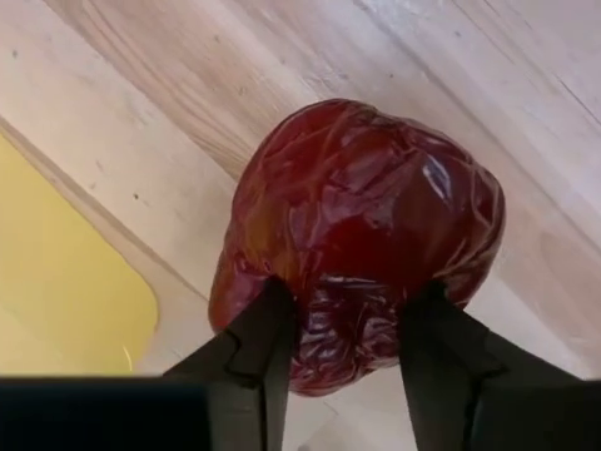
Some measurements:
Query: The red pepper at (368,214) closer than 0.068m to the fingertips?
a) No
b) Yes
Result: b
